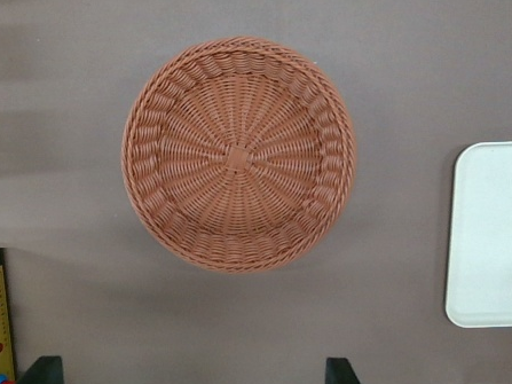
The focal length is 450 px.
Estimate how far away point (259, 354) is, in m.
0.676
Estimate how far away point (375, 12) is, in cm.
56.2
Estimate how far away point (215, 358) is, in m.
0.681
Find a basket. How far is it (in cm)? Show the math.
Location: (239, 151)
Endpoints: (156, 72), (321, 237)
Apparent size = √((321 − 156)² + (237 − 72)²) = 233 px
Actual size ≈ 28.8 cm
Depth = focal length × actual size ÷ apparent size = 450 × 28.8 ÷ 233 = 55.6 cm
